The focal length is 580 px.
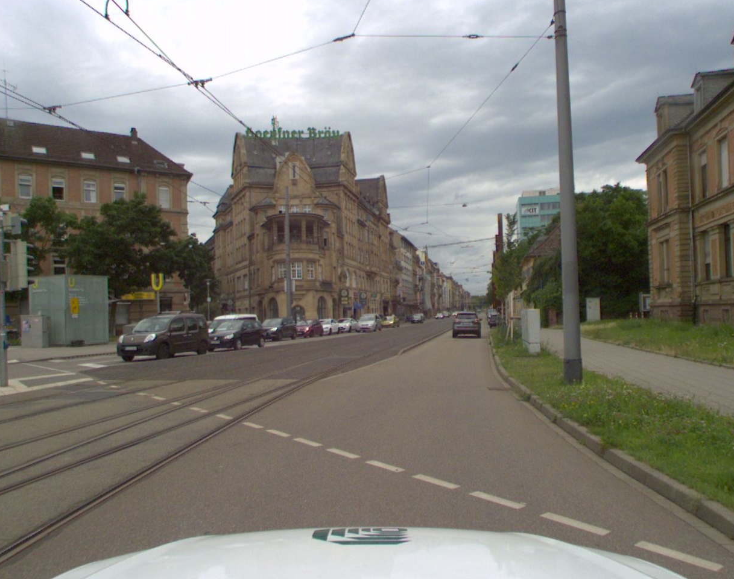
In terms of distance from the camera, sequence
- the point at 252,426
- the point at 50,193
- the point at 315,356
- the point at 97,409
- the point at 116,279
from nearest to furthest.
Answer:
the point at 252,426 < the point at 97,409 < the point at 315,356 < the point at 116,279 < the point at 50,193

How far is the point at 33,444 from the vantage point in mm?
6994

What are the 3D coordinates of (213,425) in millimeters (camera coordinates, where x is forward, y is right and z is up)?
(7907, -2143, -1846)

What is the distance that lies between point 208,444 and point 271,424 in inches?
53.4

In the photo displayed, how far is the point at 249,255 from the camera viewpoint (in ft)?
251

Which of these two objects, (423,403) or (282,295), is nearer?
(423,403)

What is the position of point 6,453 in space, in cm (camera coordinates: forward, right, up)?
(651, -414, -186)

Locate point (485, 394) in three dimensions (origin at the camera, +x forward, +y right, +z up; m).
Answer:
(10.86, 2.14, -1.94)

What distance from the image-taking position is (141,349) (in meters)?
21.0

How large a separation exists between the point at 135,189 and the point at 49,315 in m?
24.4

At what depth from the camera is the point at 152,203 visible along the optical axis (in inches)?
2185

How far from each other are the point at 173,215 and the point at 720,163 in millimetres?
45329

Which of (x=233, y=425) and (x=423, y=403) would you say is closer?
(x=233, y=425)

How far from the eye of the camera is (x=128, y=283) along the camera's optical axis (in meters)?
47.1

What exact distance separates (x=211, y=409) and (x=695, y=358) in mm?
12252

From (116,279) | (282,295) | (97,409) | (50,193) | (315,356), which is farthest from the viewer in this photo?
(282,295)

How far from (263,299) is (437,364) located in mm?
53247

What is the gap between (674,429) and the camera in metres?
6.43

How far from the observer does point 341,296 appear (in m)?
74.5

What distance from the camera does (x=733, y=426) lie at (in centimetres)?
668

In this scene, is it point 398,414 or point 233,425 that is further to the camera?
point 398,414

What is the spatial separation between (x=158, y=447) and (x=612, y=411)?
5.42 metres

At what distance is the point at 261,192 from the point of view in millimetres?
77568
